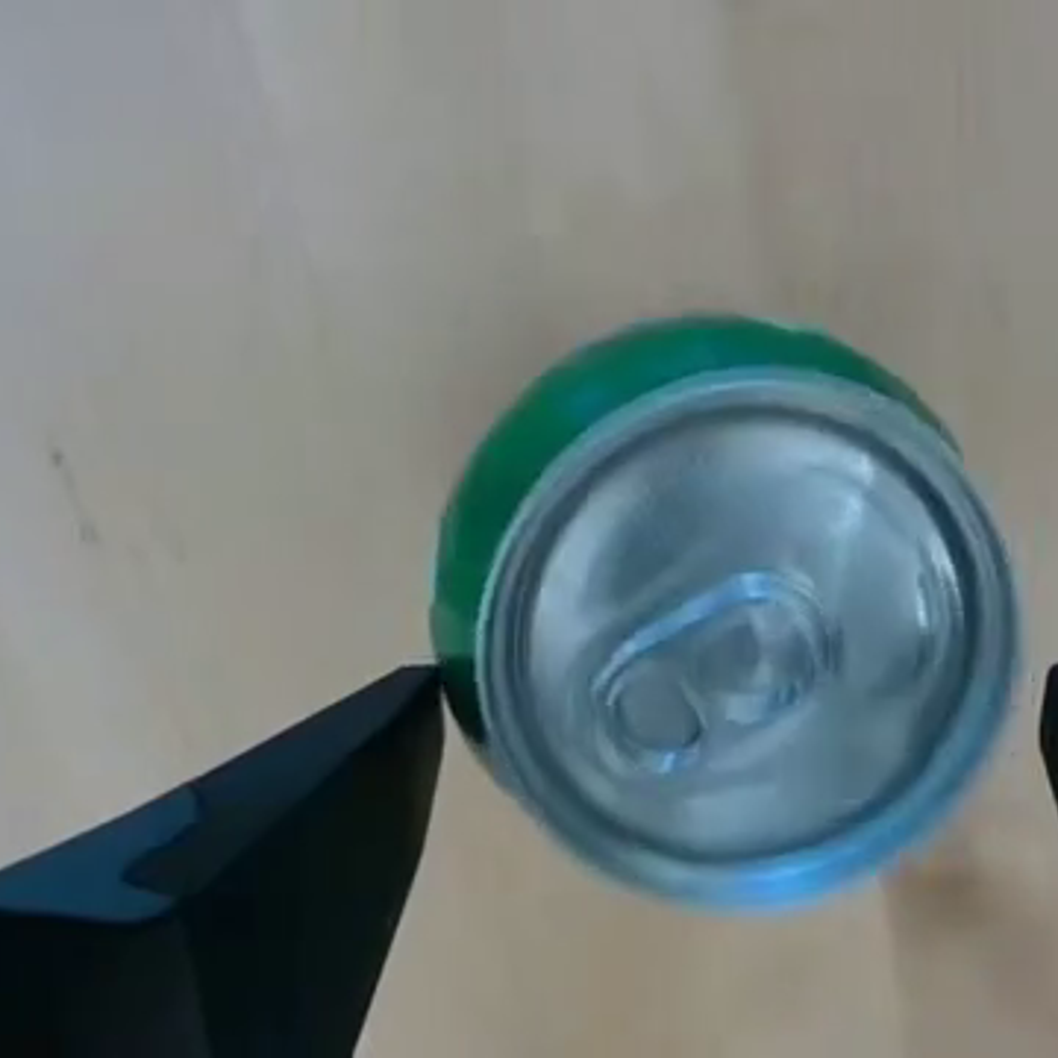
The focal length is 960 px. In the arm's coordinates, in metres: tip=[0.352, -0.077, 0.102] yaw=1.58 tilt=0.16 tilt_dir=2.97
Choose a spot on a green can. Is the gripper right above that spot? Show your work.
Green can: at (724, 601)
Where the gripper would land: (731, 704)
Offset right in the image ≈ -0.002 m
Offset up in the image ≈ 0.014 m
Image right, in the arm's axes = (cos(yaw), sin(yaw)) = (cos(1.58), sin(1.58)) = (-0.009, 1.000)
Image up, in the arm's axes = (-sin(yaw), cos(yaw)) = (-1.000, -0.009)
Move = offset right × image right + offset up × image up = -0.002 × (-0.009, 1.000) + 0.014 × (-1.000, -0.009) = (-0.014, -0.002) m
Target = tip + move = (0.352, -0.077) + (-0.014, -0.002) = (0.338, -0.079) m
Distance to move = √((-0.014)² + (-0.002)²) = 0.014 m
Lined up (within 0.02 m)? 0.014 < 0.02, so yes
